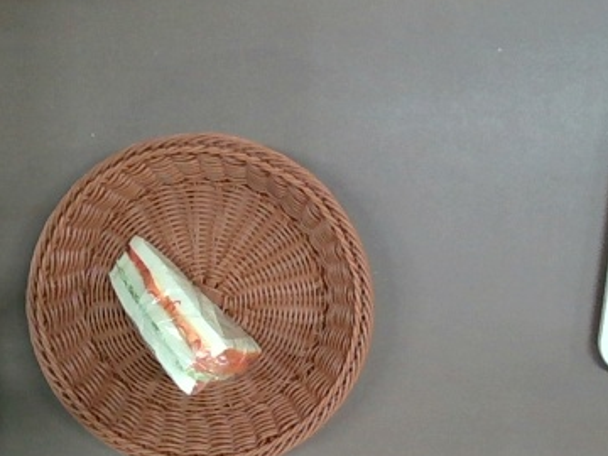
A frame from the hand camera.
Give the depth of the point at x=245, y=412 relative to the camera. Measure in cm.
58.5
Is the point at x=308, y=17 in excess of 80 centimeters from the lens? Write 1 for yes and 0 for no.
0
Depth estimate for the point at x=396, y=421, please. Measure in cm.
61.8
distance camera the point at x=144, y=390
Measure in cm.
58.9
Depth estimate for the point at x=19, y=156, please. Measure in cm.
58.8
